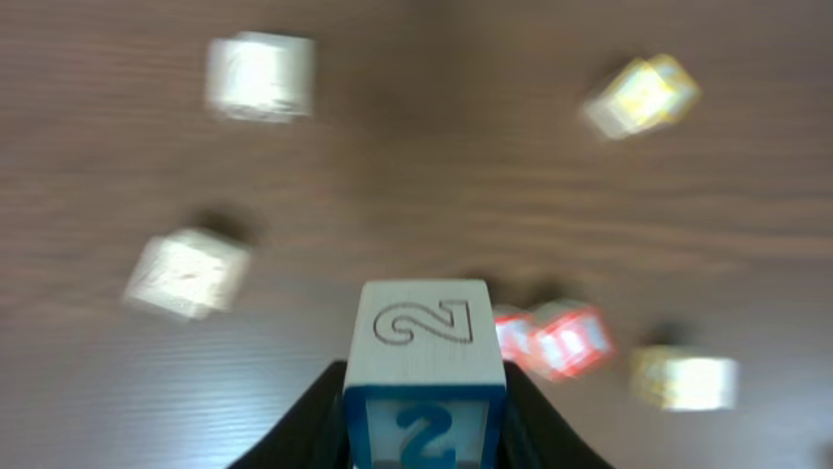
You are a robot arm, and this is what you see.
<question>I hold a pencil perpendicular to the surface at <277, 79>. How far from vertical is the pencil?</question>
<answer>About 67°.</answer>
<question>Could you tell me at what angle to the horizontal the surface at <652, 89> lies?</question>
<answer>About 4°.</answer>
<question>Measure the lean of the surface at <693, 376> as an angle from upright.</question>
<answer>About 86°.</answer>
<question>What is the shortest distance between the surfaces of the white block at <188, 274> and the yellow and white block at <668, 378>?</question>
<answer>About 24.2 cm.</answer>
